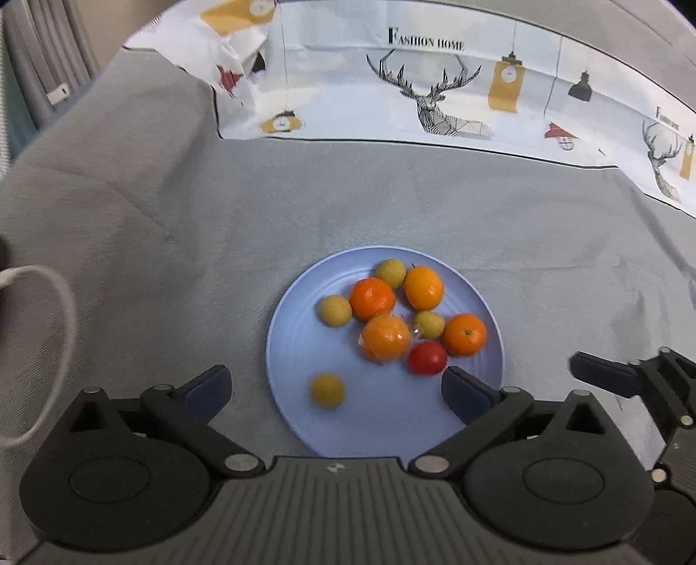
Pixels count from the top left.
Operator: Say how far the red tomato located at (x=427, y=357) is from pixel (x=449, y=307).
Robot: 2.4 in.
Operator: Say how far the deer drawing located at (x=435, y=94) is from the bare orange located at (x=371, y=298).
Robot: 16.2 in.
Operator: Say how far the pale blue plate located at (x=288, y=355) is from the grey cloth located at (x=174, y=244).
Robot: 5.4 in.
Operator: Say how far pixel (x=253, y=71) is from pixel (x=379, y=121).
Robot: 8.7 in.
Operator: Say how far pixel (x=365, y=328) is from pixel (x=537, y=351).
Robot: 6.9 in.
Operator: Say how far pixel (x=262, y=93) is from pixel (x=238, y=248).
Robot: 12.4 in.
